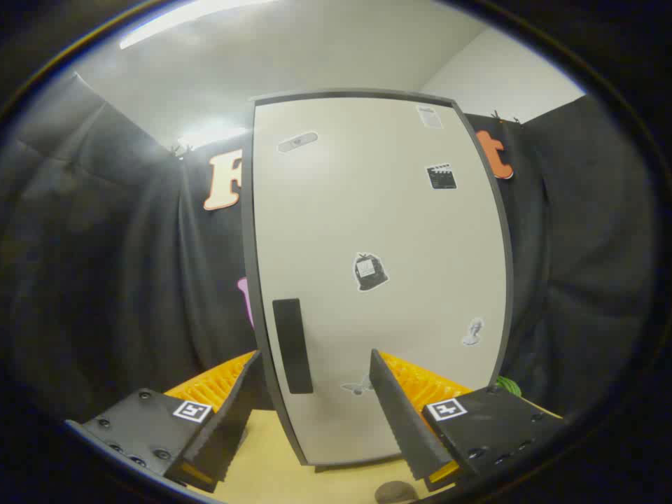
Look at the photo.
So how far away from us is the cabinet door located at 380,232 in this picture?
25.1 centimeters.
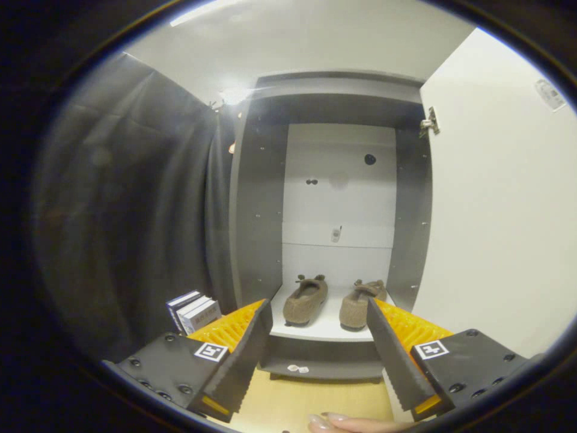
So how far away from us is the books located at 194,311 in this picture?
50.4 centimeters.
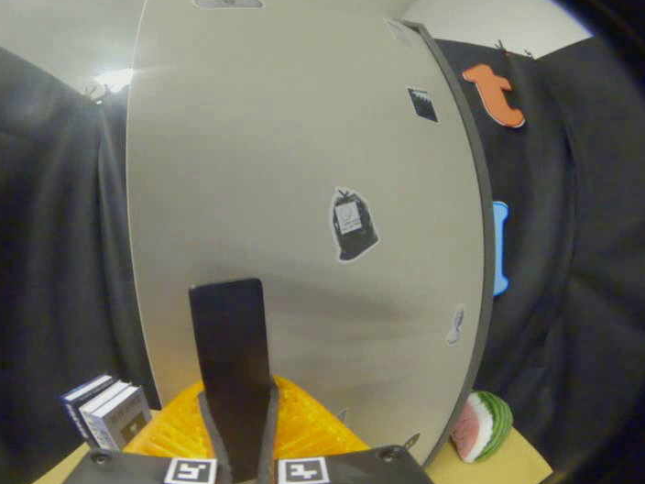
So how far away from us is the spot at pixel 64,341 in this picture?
59.6 centimeters.
